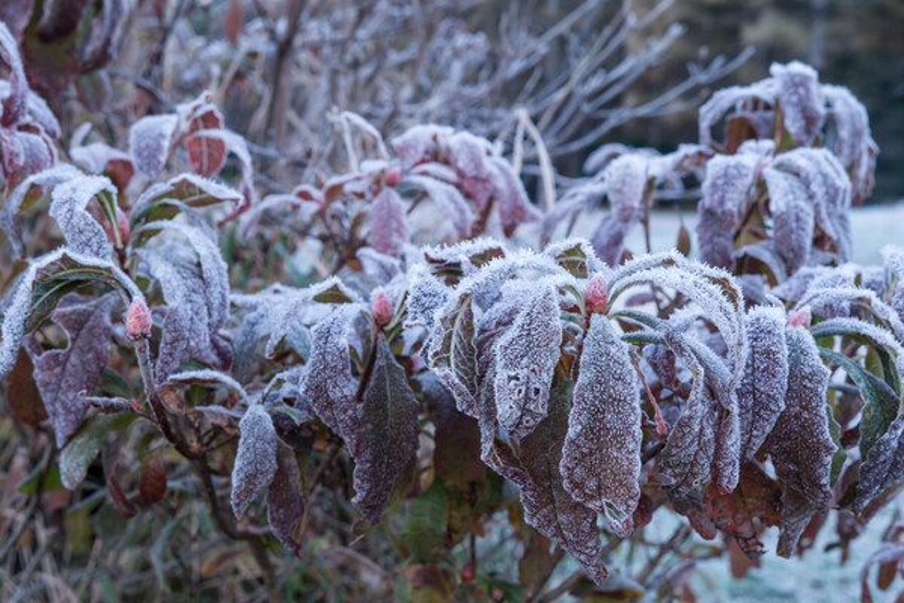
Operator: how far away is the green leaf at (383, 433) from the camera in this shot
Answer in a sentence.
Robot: Along the camera's viewing axis, the green leaf at (383, 433) is 55.2 centimeters out.
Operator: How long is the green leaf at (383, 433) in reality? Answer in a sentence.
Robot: End to end, the green leaf at (383, 433) spans about 8.5 centimeters.
